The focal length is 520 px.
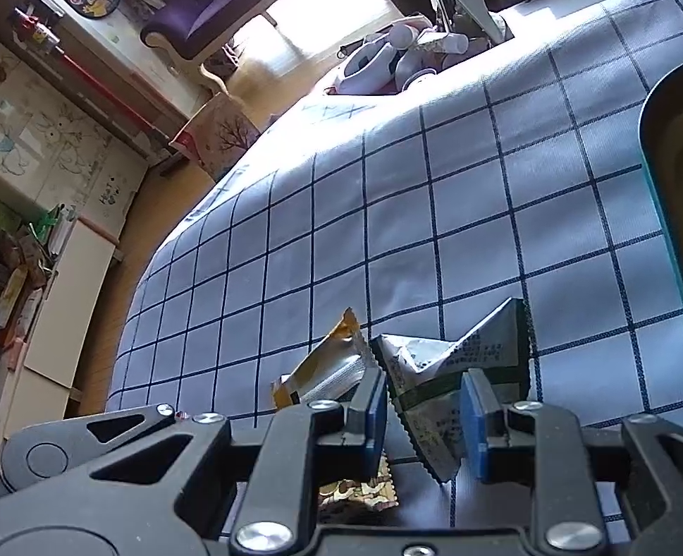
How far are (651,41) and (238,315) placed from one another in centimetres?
29.1

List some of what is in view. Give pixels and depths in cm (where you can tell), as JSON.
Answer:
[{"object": "white-and-green packet", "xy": [452, 385]}, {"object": "teal tin tray", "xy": [650, 131], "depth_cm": 17.4}]

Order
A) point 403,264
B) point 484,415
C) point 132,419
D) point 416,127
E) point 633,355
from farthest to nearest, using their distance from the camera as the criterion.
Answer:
point 416,127, point 403,264, point 132,419, point 633,355, point 484,415

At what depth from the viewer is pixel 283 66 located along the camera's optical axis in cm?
241.1

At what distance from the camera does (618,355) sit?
0.173 m

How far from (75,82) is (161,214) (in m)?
0.834

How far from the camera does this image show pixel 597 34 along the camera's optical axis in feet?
0.775

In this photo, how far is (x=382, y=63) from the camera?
0.713 m

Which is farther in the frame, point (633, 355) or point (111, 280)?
point (111, 280)

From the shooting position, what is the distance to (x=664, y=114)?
0.579 feet

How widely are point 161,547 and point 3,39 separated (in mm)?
2913

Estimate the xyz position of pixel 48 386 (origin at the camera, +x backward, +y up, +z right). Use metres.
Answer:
(-1.875, -0.438, -1.202)

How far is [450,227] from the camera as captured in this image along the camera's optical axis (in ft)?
0.824

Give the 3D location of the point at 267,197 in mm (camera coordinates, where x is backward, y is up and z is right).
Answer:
(-362, 55, -52)

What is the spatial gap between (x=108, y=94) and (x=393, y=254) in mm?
2467

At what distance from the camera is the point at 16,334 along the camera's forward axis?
1907 mm

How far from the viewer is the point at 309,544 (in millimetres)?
57

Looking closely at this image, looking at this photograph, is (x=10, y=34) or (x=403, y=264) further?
(x=10, y=34)
